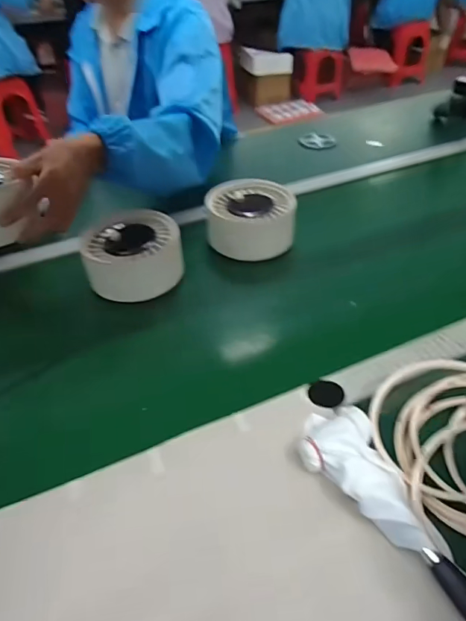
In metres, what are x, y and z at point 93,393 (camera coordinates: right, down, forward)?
(-0.227, 0.136, 0.691)

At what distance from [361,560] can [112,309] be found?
1.621 feet

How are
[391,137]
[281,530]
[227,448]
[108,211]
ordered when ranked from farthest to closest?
[391,137] → [108,211] → [227,448] → [281,530]

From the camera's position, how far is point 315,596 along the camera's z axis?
13.66 inches

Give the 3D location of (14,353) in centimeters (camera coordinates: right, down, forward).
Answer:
(-39.1, 7.8, 76.1)

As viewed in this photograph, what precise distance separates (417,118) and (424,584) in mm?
1109

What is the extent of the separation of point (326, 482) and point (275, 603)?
0.352ft

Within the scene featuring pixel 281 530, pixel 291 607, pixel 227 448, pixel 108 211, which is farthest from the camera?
pixel 108 211

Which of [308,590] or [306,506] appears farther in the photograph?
[306,506]

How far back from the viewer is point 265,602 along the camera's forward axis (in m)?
0.352

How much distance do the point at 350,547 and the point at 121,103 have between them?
3.185 ft

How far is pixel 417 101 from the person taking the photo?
1.099 metres

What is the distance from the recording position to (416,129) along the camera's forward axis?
112.2 centimetres

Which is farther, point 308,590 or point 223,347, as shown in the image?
point 223,347

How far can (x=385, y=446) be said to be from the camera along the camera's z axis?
0.413 meters

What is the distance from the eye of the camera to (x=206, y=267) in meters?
0.717

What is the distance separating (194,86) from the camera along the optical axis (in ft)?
2.532

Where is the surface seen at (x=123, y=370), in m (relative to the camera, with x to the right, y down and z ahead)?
(-0.184, 0.100, 0.713)

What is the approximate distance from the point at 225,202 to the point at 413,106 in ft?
2.381

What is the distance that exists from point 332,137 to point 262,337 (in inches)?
21.03

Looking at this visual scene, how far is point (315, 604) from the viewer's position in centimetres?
34.3

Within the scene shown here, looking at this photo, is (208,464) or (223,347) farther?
(223,347)

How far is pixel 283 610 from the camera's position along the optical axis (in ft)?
1.134
